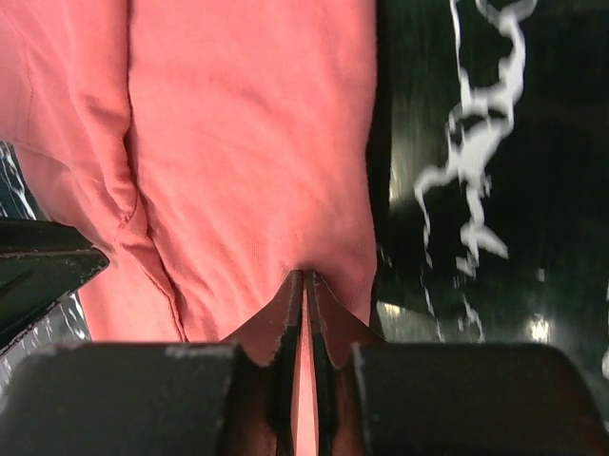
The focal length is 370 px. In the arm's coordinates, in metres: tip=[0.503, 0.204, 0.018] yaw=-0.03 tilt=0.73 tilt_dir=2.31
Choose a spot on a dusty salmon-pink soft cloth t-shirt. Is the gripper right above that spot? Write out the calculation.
Dusty salmon-pink soft cloth t-shirt: at (247, 142)
Spot straight below the gripper: (304, 279)
Gap right in the picture ≈ -0.025 m
Gap up in the picture ≈ 0.052 m
Picture right, in the arm's axes = (cos(yaw), sin(yaw)) = (cos(-0.03), sin(-0.03)) = (1.000, -0.030)
Picture up, in the arm's axes = (-sin(yaw), cos(yaw)) = (0.030, 1.000)
Move = gap right * picture right + gap up * picture up = -0.025 * (1.000, -0.030) + 0.052 * (0.030, 1.000) = (-0.023, 0.053) m
Goal = tip + move = (0.503, 0.204) + (-0.023, 0.053) = (0.480, 0.257) m
Distance to move = sqrt((-0.023)^2 + 0.053^2) = 0.058 m
Lined up (within 0.02 m)? 0.058 >= 0.02, so no
